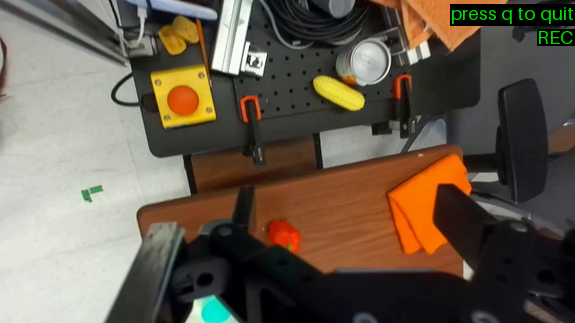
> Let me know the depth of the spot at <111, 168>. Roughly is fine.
1.17 metres, roughly.
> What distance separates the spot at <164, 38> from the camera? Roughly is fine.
Its depth is about 0.49 metres.
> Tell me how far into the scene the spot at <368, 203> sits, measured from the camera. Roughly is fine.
Looks like 0.60 metres.
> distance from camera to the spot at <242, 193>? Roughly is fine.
I'd say 0.14 metres.
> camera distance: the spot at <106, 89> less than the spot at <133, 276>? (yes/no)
no
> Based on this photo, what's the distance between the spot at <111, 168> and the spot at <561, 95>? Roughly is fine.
My estimate is 1.44 metres.
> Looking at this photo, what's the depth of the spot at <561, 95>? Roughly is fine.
About 0.94 metres from the camera.
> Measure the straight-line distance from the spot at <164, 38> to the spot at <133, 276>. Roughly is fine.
The distance is about 0.47 metres.
